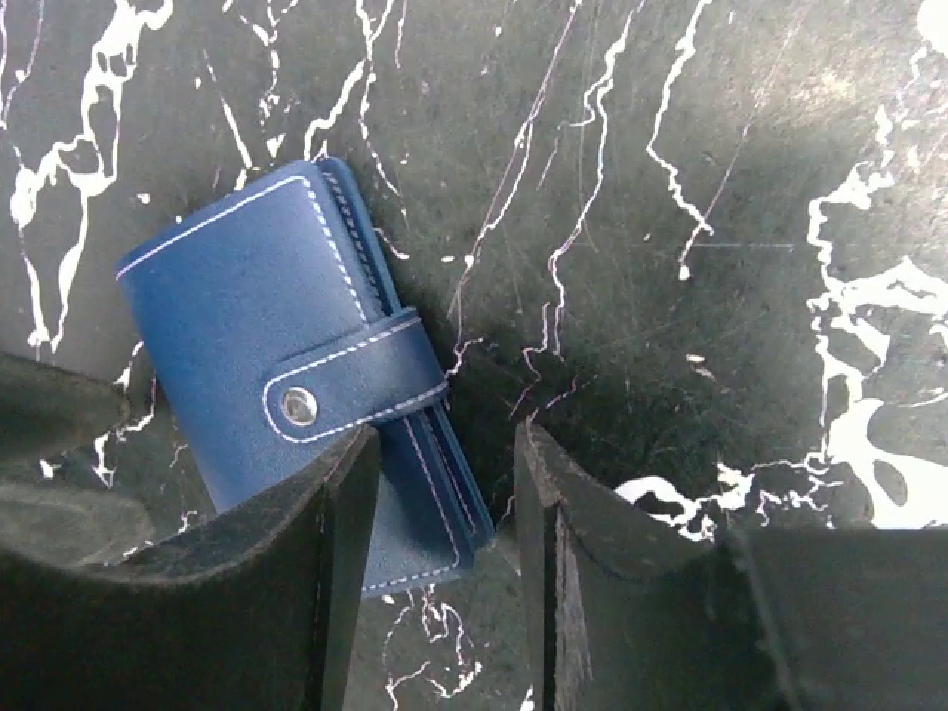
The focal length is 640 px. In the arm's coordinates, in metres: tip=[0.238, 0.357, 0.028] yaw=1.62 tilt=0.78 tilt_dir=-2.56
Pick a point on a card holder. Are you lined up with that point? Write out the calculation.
Card holder: pixel (285, 339)
Spot straight below the gripper: (444, 437)
Error right in the image ≈ -0.037 m
Error up in the image ≈ 0.022 m
Image right, in the arm's axes = (cos(yaw), sin(yaw)) = (cos(1.62), sin(1.62)) = (-0.049, 0.999)
Image up, in the arm's axes = (-sin(yaw), cos(yaw)) = (-0.999, -0.049)
Move = error right * image right + error up * image up = -0.037 * (-0.049, 0.999) + 0.022 * (-0.999, -0.049) = (-0.020, -0.038) m
New position = tip + move = (0.238, 0.357) + (-0.020, -0.038) = (0.218, 0.319) m
Length of the move = sqrt((-0.020)^2 + (-0.038)^2) = 0.043 m
Lined up (within 0.02 m)? 0.043 >= 0.02, so no
